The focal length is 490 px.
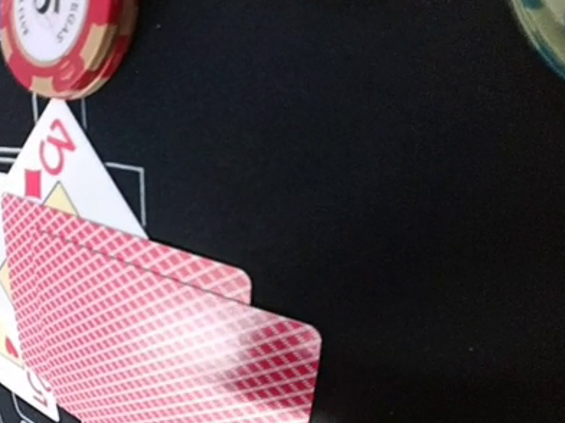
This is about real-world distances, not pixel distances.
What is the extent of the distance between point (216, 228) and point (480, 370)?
0.182ft

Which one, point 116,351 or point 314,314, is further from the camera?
point 116,351

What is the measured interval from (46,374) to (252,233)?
4.00 inches

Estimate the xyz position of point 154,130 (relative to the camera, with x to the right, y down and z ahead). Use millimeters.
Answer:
(-26, -17, 97)

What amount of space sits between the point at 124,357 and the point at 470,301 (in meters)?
0.087

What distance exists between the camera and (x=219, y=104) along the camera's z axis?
0.290 feet

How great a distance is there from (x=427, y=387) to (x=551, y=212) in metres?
0.037

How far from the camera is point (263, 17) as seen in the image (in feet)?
0.263

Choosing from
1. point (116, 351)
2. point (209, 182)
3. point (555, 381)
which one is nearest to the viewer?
point (555, 381)

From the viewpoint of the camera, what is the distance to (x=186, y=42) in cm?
8.8

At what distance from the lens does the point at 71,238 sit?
11.9cm

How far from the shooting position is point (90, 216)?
113mm

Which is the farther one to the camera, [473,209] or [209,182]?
[209,182]

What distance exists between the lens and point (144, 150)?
0.326ft

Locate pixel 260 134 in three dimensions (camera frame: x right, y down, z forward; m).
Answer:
(-0.004, -0.013, 0.086)

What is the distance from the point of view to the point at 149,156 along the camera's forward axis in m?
0.099

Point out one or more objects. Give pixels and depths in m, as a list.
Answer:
- striped chip (65, 2): 0.083 m

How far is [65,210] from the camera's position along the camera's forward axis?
4.62 inches
